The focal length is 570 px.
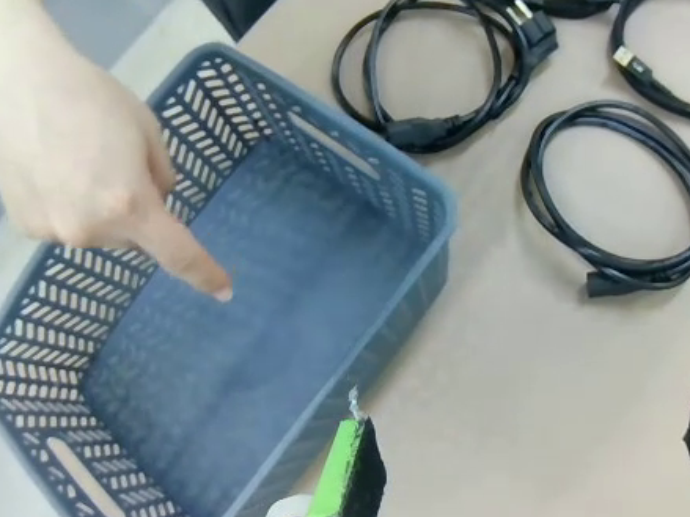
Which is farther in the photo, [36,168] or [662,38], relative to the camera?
[662,38]

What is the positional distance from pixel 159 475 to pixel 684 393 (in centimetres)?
40.8

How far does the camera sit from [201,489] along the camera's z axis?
1.354 ft

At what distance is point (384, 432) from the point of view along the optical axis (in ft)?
1.294

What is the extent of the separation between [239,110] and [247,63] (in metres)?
0.084

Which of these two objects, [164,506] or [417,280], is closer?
[417,280]

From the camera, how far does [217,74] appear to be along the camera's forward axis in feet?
1.283

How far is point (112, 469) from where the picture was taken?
0.394 meters

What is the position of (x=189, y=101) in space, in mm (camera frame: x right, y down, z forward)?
(-114, -112, 392)

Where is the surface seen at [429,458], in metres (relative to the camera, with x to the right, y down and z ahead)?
(0.058, 0.141, 0.382)

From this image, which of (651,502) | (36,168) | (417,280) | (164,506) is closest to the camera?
(36,168)

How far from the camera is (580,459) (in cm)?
35.5

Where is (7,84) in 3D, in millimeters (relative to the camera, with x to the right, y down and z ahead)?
(-167, -83, 236)

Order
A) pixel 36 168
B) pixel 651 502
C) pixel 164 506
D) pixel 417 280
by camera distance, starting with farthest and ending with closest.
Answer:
pixel 164 506 → pixel 651 502 → pixel 417 280 → pixel 36 168

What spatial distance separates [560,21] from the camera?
0.450 meters

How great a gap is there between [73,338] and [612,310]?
0.419 m

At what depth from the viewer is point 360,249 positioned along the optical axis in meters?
0.431

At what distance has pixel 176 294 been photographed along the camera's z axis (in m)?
0.459

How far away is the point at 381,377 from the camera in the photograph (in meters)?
0.405

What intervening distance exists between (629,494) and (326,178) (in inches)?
13.06

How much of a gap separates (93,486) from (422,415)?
24.2 centimetres

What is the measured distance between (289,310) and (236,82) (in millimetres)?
174

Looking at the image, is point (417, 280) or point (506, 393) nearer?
point (417, 280)
